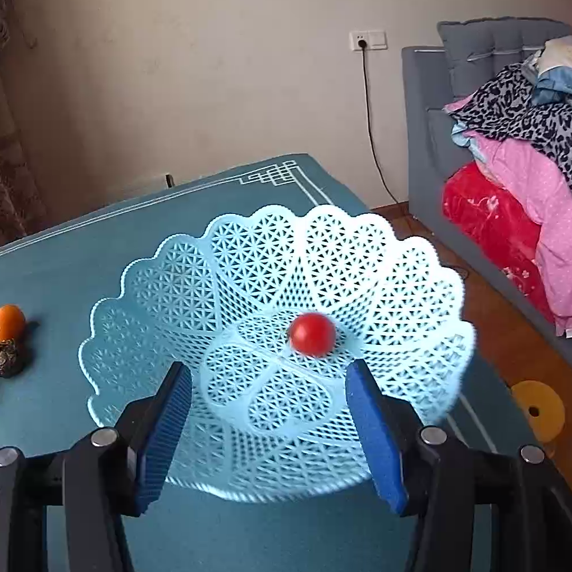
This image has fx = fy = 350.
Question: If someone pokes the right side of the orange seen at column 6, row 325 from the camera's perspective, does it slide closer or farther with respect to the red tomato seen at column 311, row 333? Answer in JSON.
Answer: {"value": "farther"}

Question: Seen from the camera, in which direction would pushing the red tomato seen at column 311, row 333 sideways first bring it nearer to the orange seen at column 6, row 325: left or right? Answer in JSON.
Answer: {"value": "left"}

